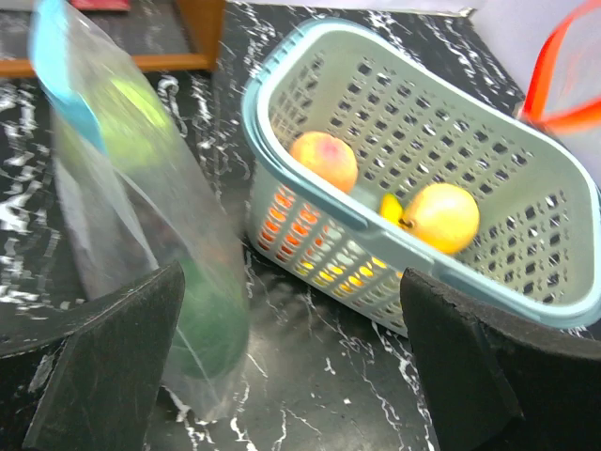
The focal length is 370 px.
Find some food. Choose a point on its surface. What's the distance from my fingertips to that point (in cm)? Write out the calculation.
Where the fingertips would meet: pixel (289, 275), depth ~ 14.9 cm
Food: pixel (324, 154), depth ~ 38.0 cm
Ahead = object depth - fingertip depth = 38.0 - 14.9 = 23.1 cm
Right of the fingertips ~ 3.3 cm
Down from the fingertips ~ -9.4 cm
Straight-line distance = sqrt(ahead**2 + right**2 + down**2) = sqrt(23.1**2 + 3.3**2 + (-9.4)**2) = 25.2 cm
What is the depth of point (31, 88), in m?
0.407
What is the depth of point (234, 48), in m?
0.538
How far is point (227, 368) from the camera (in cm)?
24.5
